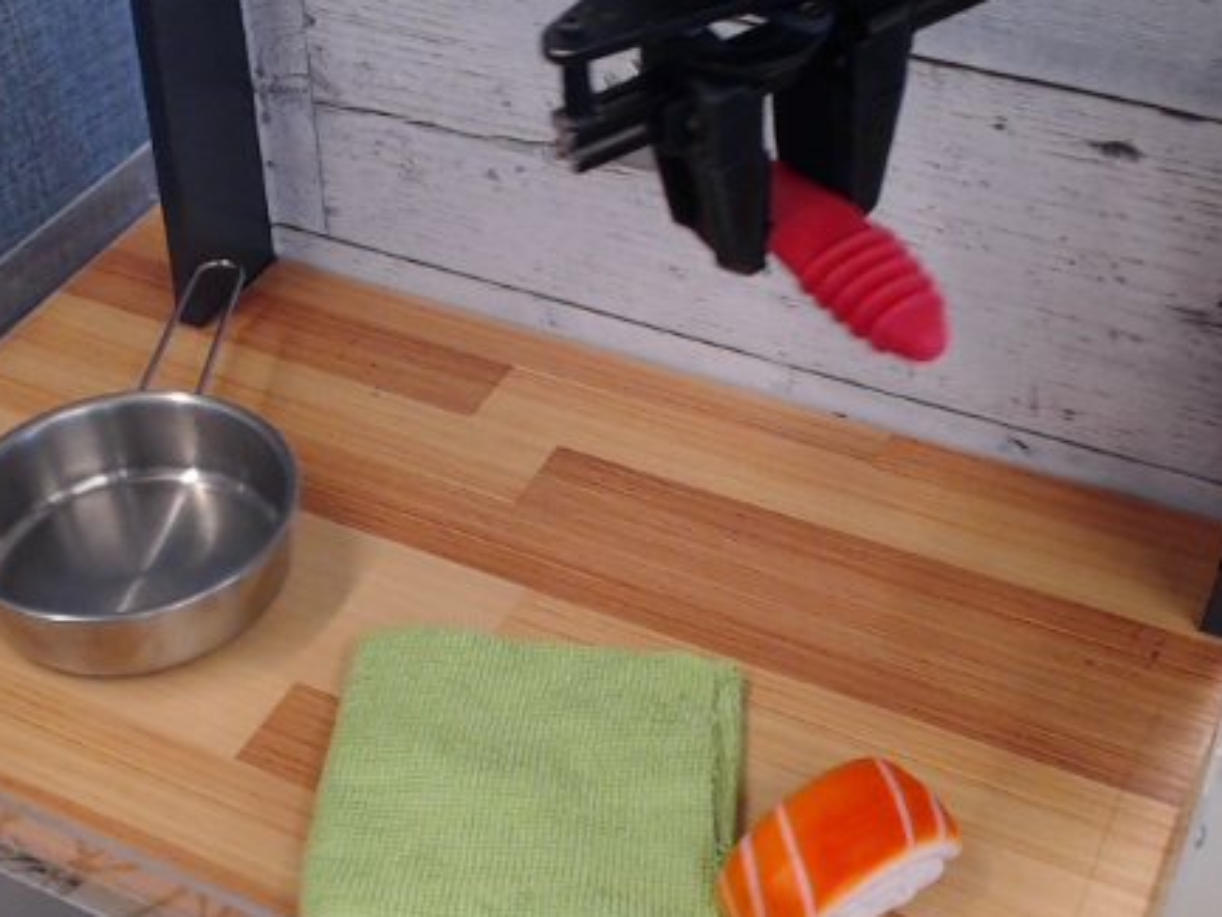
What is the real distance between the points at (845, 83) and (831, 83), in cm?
0.6
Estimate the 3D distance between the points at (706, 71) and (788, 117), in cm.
5.2
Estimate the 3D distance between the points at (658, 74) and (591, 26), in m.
0.024
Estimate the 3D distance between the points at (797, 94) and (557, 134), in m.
0.065
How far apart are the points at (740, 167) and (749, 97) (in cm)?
1.6
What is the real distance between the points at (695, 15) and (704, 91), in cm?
1.5
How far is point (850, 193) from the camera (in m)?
0.378
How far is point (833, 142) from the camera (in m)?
0.375
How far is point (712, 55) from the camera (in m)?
0.342
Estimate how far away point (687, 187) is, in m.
0.383
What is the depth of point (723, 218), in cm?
36.3
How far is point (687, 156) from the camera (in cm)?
35.5
